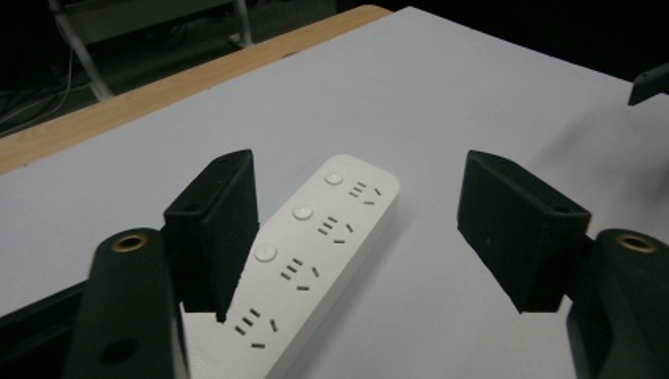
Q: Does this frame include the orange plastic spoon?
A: no
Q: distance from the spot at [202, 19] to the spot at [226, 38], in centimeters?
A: Taking depth into account, the spot at [202, 19] and the spot at [226, 38] are 31.1 cm apart.
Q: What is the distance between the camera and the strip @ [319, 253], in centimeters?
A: The image puts the strip @ [319, 253] at a depth of 23.3 cm.
